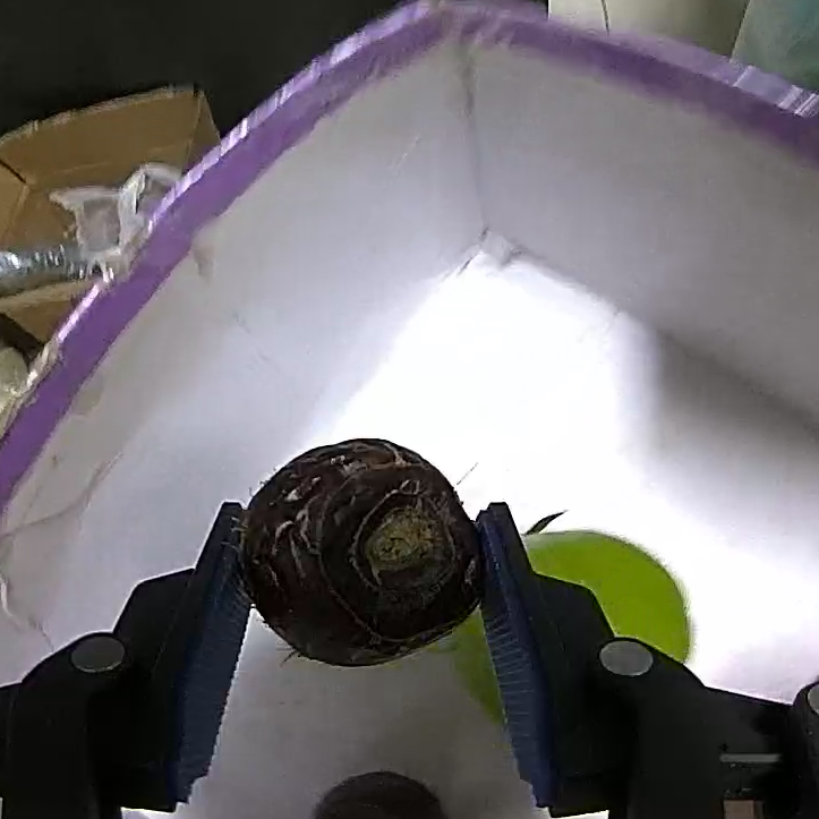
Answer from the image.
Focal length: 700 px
(1) For the small dark round fruit at (356, 544) to end up at the large green fruit at (639, 595), does it shift right or left?
Solution: Right
(2) Is the small dark round fruit at (356, 544) wider than 6.6 centimetres in width? (Y/N)
Solution: N
(3) The large green fruit at (639, 595) doesn't move, so does the small dark round fruit at (356, 544) have to travel farther from the camera or closer to the camera to get to it?
Solution: Farther
